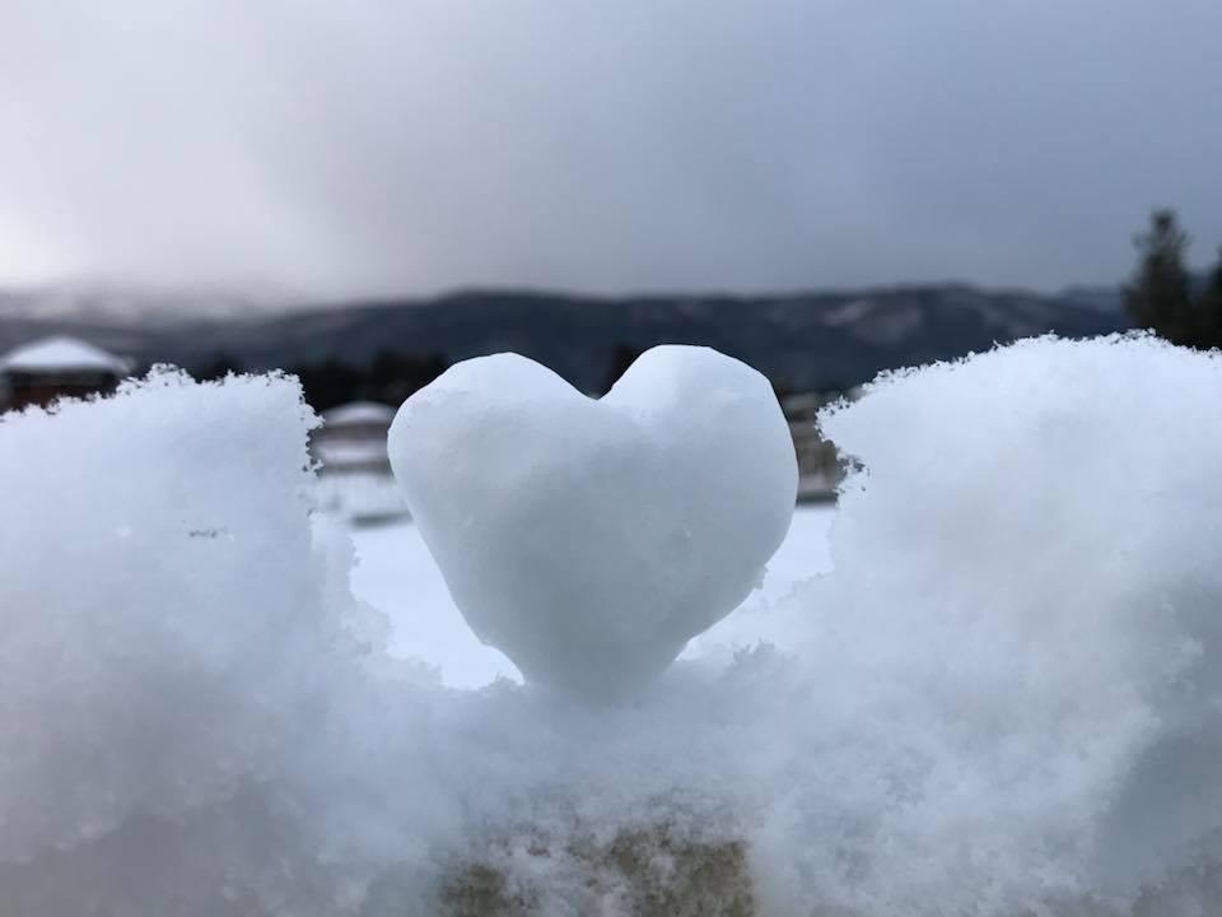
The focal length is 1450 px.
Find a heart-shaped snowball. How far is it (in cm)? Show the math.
Pixel: (596, 507)
Endpoints: (413, 511), (791, 499)
Apparent size = √((791 − 413)² + (511 − 499)²) = 378 px
Real size ≈ 8.4 cm
Distance = focal length × real size ÷ apparent size = 1450 × 8.4 ÷ 378 = 32.2 cm
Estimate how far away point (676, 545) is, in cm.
32.3
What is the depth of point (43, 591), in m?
0.292
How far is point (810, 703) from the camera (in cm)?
31.9
